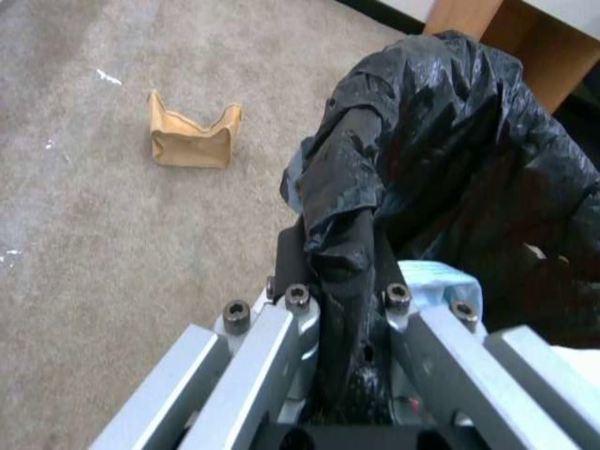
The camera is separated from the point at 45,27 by 60.8 centimetres.
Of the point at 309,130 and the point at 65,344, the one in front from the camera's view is the point at 65,344.
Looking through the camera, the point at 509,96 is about 15.6 centimetres away.
